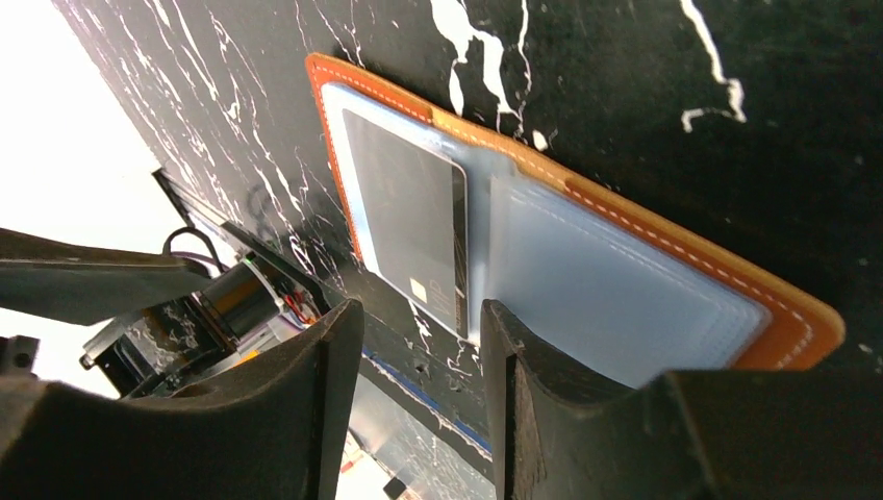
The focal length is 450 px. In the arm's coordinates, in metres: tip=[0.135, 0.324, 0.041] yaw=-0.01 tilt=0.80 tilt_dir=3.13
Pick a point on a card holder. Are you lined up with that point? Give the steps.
Card holder: at (799, 328)
Where the gripper would land if it went straight down: (455, 278)
Offset right in the picture: about 0.080 m
Offset up in the picture: about 0.055 m (as if seen from straight overhead; perspective puts the point's pixel below the landing spot)
Picture right, in the arm's axes = (cos(yaw), sin(yaw)) = (cos(-0.01), sin(-0.01)) = (1.000, -0.010)
Picture up, in the arm's axes = (-sin(yaw), cos(yaw)) = (0.010, 1.000)
Move = offset right * picture right + offset up * picture up = 0.080 * (1.000, -0.010) + 0.055 * (0.010, 1.000) = (0.081, 0.054) m
New position = tip + move = (0.135, 0.324) + (0.081, 0.054) = (0.216, 0.378) m
Length of the move = sqrt(0.081^2 + 0.054^2) = 0.097 m
Lined up (within 0.02 m)? 0.097 >= 0.02, so no
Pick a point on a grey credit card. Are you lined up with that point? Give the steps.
Grey credit card: at (412, 182)
Where the gripper would land if it went straight down: (455, 278)
Offset right in the picture: about -0.018 m
Offset up in the picture: about 0.032 m
Picture right, in the arm's axes = (cos(yaw), sin(yaw)) = (cos(-0.01), sin(-0.01)) = (1.000, -0.010)
Picture up, in the arm's axes = (-sin(yaw), cos(yaw)) = (0.010, 1.000)
Move = offset right * picture right + offset up * picture up = -0.018 * (1.000, -0.010) + 0.032 * (0.010, 1.000) = (-0.018, 0.032) m
New position = tip + move = (0.135, 0.324) + (-0.018, 0.032) = (0.117, 0.356) m
Length of the move = sqrt((-0.018)^2 + 0.032^2) = 0.037 m
Lined up (within 0.02 m)? 0.037 >= 0.02, so no
